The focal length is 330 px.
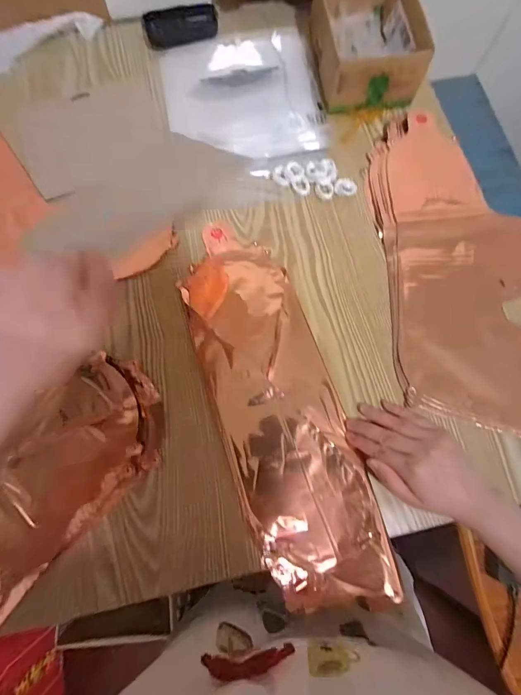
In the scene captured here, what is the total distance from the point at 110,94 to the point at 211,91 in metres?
0.153

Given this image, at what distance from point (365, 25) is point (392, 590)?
2.456ft

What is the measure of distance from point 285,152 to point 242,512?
464 mm

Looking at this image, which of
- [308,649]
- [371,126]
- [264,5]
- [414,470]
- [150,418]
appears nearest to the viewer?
[308,649]

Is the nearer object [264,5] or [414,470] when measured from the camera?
[414,470]

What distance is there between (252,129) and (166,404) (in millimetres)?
394

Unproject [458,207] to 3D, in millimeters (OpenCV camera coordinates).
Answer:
(261, -185, 430)

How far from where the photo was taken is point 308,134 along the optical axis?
45.6 cm

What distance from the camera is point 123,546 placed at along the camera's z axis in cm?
33.8

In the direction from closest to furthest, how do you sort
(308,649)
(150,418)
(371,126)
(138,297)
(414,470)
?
(308,649) < (414,470) < (150,418) < (138,297) < (371,126)

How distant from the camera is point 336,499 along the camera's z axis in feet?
1.124

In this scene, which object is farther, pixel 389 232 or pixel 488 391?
pixel 389 232

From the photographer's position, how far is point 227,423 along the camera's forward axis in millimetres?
363

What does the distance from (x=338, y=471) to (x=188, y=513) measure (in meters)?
0.166

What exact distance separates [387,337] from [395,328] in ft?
0.052

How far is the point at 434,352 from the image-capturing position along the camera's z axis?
391 millimetres

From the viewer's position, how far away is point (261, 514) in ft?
1.128

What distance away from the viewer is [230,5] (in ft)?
1.715

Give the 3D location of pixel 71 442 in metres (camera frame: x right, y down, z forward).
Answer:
(-0.213, 0.107, 0.368)

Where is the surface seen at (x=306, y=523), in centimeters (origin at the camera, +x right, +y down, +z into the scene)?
(4.8, 18.2, 33.9)

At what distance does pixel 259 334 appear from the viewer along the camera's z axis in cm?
38.4

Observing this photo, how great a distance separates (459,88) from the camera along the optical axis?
1.712 feet

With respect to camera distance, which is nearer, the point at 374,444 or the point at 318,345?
the point at 374,444
